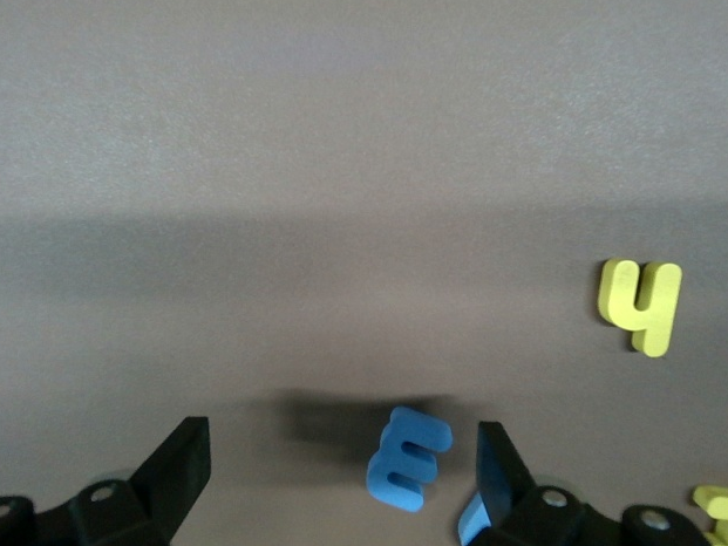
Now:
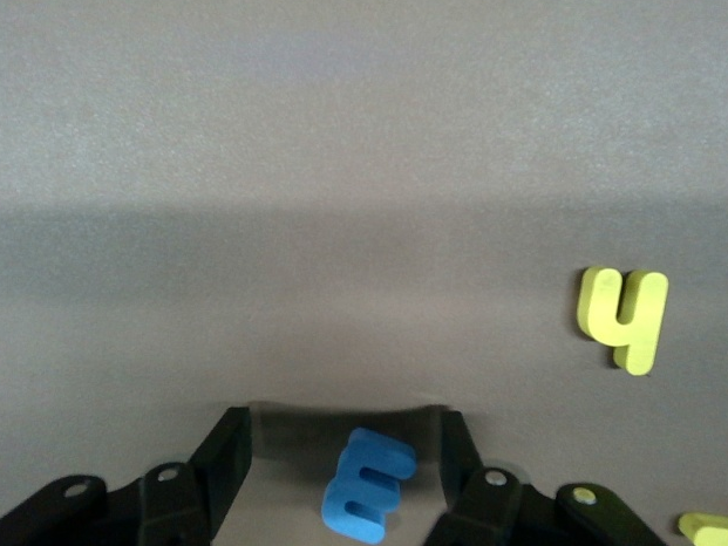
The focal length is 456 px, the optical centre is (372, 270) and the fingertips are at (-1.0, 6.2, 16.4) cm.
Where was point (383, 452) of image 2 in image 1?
[422, 428]
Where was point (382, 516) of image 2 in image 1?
[421, 486]
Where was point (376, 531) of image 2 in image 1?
[416, 500]
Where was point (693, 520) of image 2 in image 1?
[707, 492]
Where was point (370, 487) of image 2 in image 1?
[410, 459]
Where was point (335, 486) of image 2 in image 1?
[379, 458]
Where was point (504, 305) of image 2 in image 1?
[531, 294]
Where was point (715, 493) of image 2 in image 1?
[727, 466]
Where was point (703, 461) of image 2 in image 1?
[716, 436]
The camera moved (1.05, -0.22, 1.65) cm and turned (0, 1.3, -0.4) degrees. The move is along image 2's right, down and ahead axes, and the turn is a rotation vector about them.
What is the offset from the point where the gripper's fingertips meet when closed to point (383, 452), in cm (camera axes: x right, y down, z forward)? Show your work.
In image 1: (422, 428)
Lens distortion: small
Without the rotation = (422, 428) rotated by (0, -1.3, 0.4) degrees = (410, 428)
Shift in x = 410 - 383 = 27 px
Pixels from centre = 410 - 372 = 38 px
Depth = (focal length · move right - pixels from centre · move ahead) / shift = (456 · 1.05 - 38 · 1.65) / 27 = (478.8 - 62.7) / 27 = 416.1 / 27 = 15.4 cm
Right of the camera = (x - centre x) · depth / focal length = (383 - 372) · 15.4 / 456 = 0.4 cm
Down from the camera = (y - centre y) · depth / focal length = (452 - 270) · 15.4 / 456 = 6.1 cm
Offset = (right, down, depth) - fingertips = (0.4, 6.1, 15.4) - (-1.0, 6.2, 16.4) = (1.4, -0.1, -1.0) cm
Is that point where the fingertips would close? yes
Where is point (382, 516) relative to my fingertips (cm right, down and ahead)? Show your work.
In image 1: (421, 486)
Lens distortion: small
Without the rotation = (421, 486) rotated by (0, -1.3, 0.4) degrees = (409, 486)
Shift in y = 486 - 516 = -30 px
Pixels from centre = 486 - 270 = 216 px
Depth = (focal length · move down - pixels from centre · move ahead) / shift = (456 · (-0.22) - 216 · 1.65) / (-30) = (-100.32 - 356.4) / (-30) = -456.72 / (-30) = 15.2 cm
Right of the camera = (x - centre x) · depth / focal length = (382 - 372) · 15.2 / 456 = 0.3 cm
Down from the camera = (y - centre y) · depth / focal length = (516 - 270) · 15.2 / 456 = 8.2 cm
Offset = (right, down, depth) - fingertips = (0.3, 8.2, 15.2) - (-1.0, 6.2, 16.4) = (1.3, 2.0, -1.2) cm
Is that point where the fingertips would close? no
